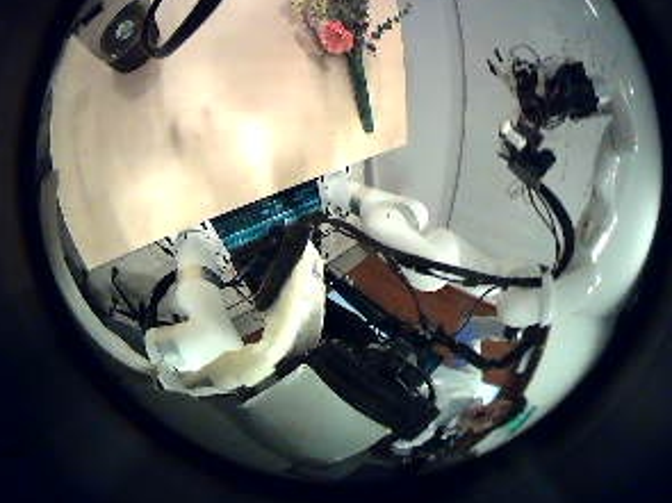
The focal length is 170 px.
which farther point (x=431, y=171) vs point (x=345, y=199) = point (x=431, y=171)
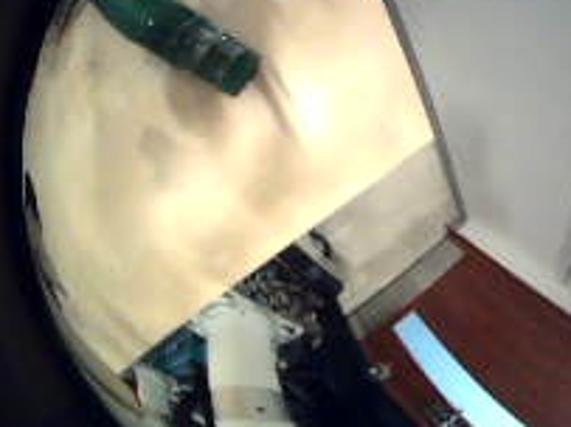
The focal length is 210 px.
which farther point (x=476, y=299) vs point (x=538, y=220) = point (x=476, y=299)
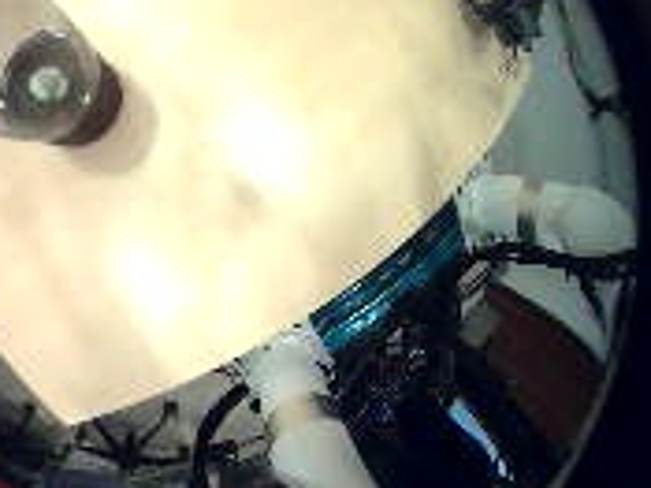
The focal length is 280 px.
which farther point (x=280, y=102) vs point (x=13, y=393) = point (x=13, y=393)
